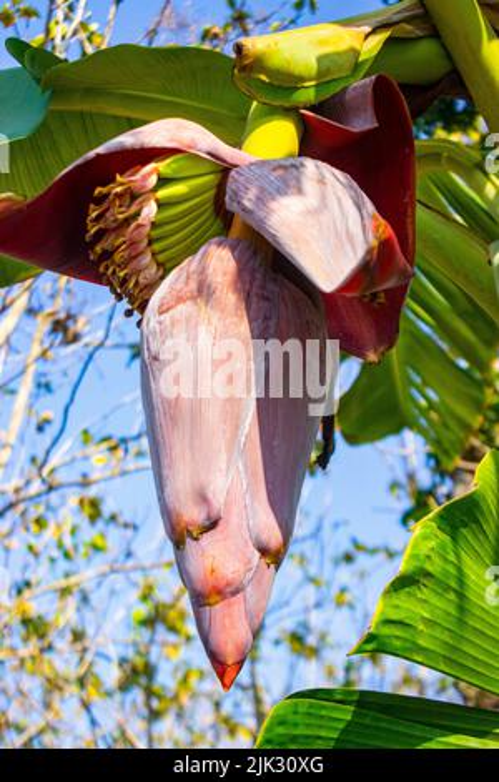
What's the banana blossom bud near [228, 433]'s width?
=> approx. 9.7 centimeters
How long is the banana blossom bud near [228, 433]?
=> approx. 26.0 centimeters
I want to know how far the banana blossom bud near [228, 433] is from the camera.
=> approx. 94.4 centimeters
